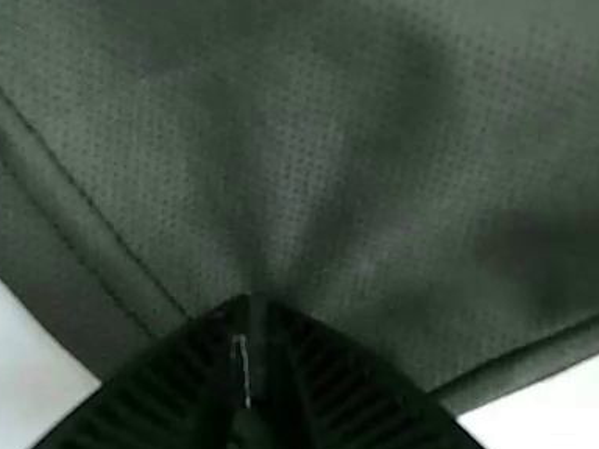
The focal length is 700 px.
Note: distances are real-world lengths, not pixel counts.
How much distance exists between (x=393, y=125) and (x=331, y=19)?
0.020 meters

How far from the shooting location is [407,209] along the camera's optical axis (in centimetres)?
11.8

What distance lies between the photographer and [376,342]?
0.126 meters

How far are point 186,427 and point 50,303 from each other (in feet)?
0.162

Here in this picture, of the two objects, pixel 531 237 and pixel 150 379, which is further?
pixel 531 237

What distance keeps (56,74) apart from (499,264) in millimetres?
81

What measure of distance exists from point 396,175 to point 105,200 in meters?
0.050

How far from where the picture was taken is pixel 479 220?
0.390 feet

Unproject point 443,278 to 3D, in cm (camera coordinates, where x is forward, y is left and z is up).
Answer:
(12.3, -2.5, -0.9)

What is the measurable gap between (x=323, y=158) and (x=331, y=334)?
29 millimetres

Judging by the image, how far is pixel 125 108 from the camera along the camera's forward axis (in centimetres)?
11.6

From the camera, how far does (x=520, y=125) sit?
0.373ft

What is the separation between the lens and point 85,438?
0.089 m

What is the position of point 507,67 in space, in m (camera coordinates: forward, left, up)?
(0.109, -0.032, 0.024)

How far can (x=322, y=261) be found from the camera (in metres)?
0.122

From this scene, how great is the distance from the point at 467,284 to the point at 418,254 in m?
0.010

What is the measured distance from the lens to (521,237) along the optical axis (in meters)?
0.121

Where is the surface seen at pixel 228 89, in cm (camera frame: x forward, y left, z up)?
(11.5, 1.2, 2.2)

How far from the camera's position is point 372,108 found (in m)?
0.115

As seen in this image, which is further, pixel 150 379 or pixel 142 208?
pixel 142 208
